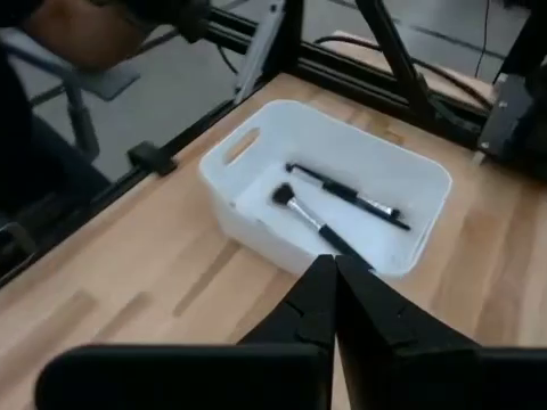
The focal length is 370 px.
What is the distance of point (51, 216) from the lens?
1.169 ft

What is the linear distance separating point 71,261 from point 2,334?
0.242 ft

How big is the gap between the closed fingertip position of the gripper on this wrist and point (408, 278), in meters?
0.267

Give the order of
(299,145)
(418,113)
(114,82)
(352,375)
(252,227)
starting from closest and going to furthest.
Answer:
1. (352,375)
2. (252,227)
3. (299,145)
4. (418,113)
5. (114,82)

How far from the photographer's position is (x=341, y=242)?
362 millimetres

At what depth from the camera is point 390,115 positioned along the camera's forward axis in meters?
0.506

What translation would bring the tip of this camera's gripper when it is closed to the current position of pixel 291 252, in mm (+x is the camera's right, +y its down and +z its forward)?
(-3, 21, 205)

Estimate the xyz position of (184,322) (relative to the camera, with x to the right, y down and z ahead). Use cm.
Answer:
(-7.4, 9.9, 31.6)

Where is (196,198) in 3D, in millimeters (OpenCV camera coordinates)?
(-81, -7, 404)

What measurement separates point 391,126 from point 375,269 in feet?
0.754

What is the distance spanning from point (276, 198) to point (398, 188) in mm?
127

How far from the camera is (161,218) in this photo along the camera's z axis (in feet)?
1.269

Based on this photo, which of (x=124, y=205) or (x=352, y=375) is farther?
(x=124, y=205)

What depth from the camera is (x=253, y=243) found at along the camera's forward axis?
0.345 m

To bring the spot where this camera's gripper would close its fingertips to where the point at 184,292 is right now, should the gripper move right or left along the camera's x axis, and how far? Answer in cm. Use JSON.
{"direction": "left", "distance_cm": 9.7}

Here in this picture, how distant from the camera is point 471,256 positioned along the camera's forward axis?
1.186 feet

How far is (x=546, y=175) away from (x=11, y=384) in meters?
0.559

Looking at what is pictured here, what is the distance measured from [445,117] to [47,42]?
59.5 cm

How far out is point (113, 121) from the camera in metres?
1.825

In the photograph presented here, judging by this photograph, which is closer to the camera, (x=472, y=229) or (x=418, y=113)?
(x=472, y=229)

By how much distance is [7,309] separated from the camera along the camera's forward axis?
0.321 meters

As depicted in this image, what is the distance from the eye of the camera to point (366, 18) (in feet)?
1.456

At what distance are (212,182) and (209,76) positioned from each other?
1.955 m

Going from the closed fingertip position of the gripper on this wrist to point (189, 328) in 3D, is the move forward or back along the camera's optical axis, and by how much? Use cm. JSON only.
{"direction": "forward", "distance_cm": 20.5}

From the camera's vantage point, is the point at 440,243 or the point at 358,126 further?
the point at 358,126

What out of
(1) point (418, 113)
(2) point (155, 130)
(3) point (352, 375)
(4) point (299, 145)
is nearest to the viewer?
(3) point (352, 375)

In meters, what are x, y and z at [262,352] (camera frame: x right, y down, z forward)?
(-0.001, 0.014, 0.035)
